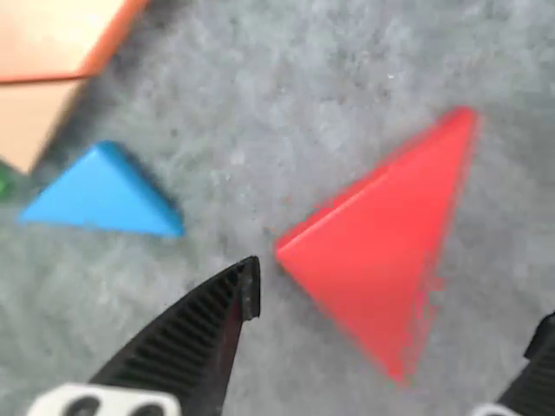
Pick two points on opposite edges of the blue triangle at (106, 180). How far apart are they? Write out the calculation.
Actual span ≈ 2.7 cm
Opposite edges: (101, 228), (111, 141)
Apparent span = √((111 - 101)² + (228 - 141)²) = 88 px
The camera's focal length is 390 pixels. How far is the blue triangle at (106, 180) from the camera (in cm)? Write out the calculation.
Distance = focal length · actual span / apparent span = 390 · 2.7 / 88 = 12.0 cm
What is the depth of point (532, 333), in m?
0.15
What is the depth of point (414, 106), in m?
0.11
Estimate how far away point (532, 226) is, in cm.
13.0
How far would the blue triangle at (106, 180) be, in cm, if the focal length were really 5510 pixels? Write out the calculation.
Distance = focal length · actual span / apparent span = 5510 · 2.7 / 88 = 169.1 cm
